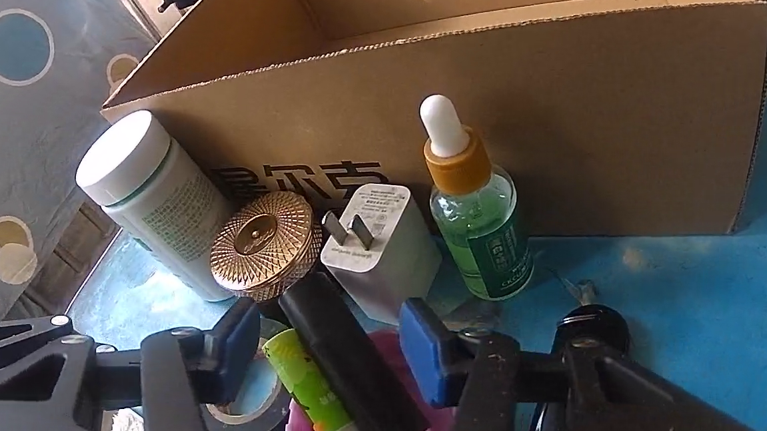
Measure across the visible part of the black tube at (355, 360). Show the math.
Physical size: about 2.2 cm
Edges: (327, 380), (376, 347)
Size in the image = sqrt((376 - 327)^2 + (380 - 347)^2) = 59 px
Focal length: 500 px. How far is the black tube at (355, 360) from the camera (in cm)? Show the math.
Depth = focal length * physical size / size in the image = 500 * 2.2 / 59 = 18.6 cm
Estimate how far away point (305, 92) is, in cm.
19.4
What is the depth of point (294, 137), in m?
0.221
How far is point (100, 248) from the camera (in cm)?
136.9
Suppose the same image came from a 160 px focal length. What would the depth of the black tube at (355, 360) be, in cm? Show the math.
Depth = focal length * physical size / size in the image = 160 * 2.2 / 59 = 6.0 cm
